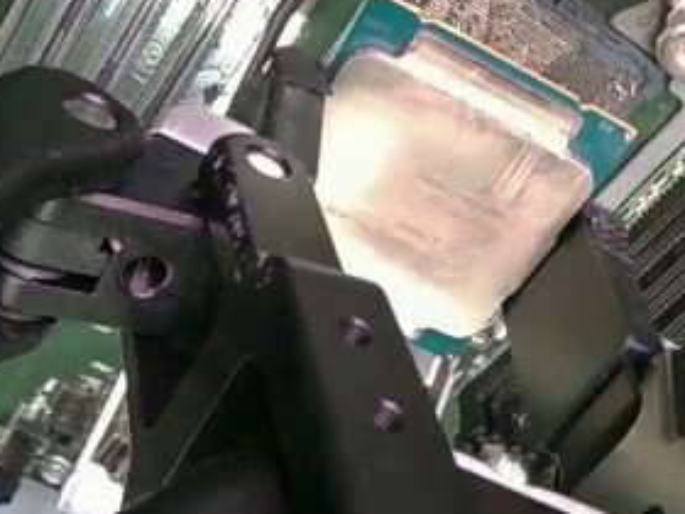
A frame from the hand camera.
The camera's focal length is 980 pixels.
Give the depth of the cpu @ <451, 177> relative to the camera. 143 mm
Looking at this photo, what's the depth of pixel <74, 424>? 233 mm
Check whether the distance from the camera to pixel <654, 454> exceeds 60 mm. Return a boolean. true
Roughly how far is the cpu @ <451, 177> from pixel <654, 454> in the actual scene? 53 mm
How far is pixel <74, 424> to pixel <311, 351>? 168 mm
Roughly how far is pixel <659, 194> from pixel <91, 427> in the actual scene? 139 mm
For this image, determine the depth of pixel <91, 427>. 232 mm
